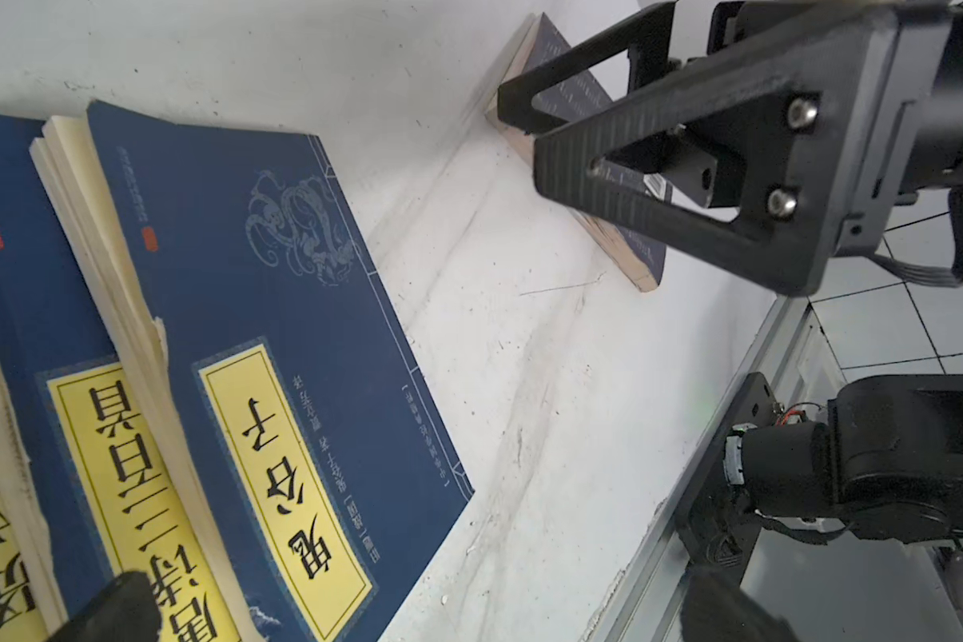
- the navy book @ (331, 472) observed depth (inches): 7.9
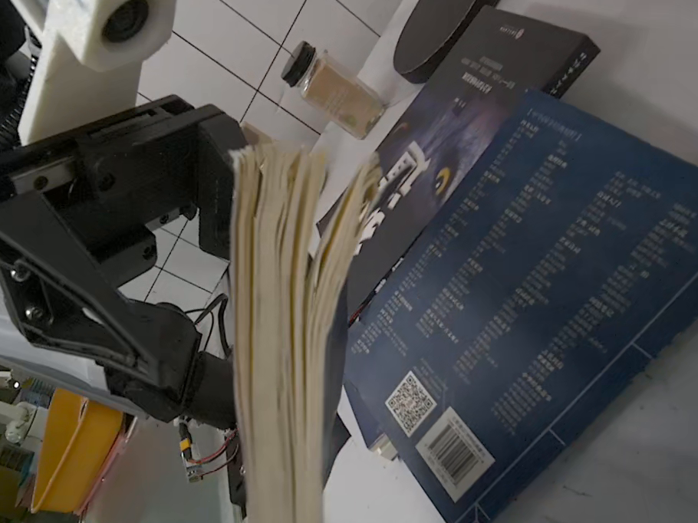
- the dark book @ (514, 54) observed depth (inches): 12.7
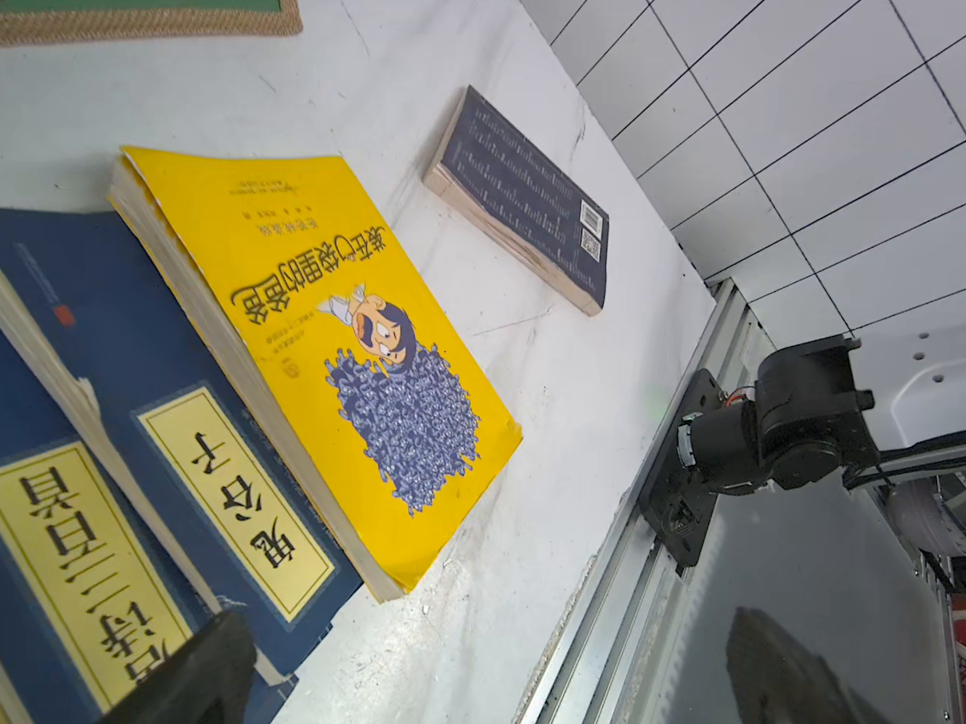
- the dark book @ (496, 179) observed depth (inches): 15.9
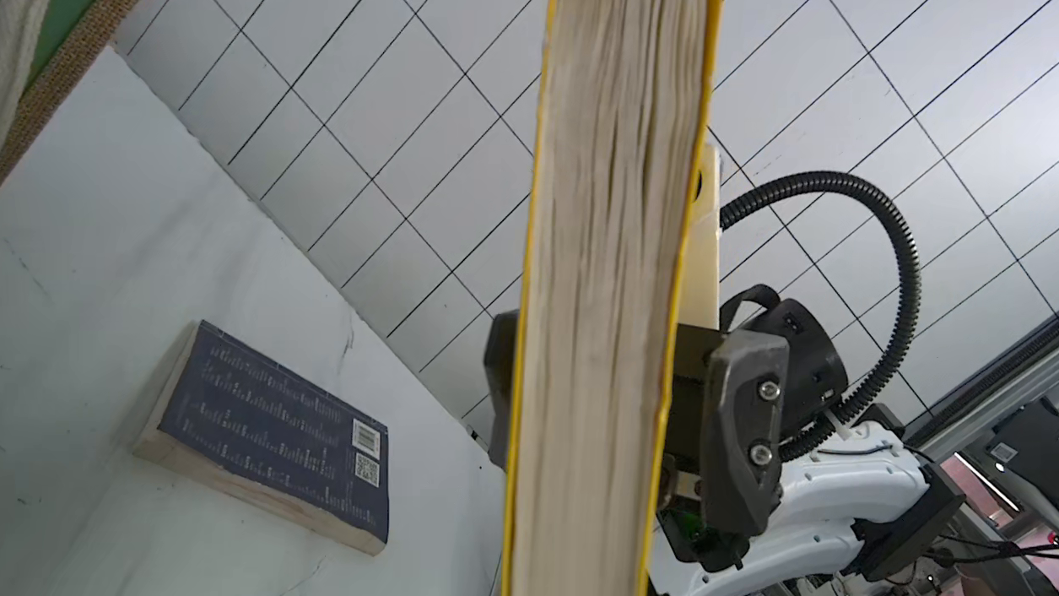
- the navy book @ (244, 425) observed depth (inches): 16.1
